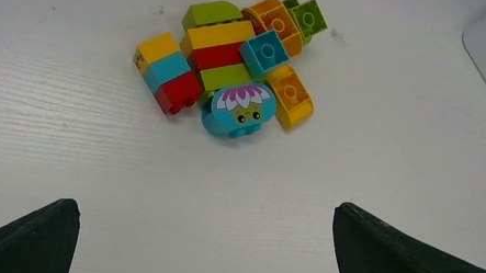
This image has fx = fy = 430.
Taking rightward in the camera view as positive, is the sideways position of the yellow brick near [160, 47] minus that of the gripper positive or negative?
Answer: negative
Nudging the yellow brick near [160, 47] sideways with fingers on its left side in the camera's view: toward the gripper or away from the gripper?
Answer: toward the gripper
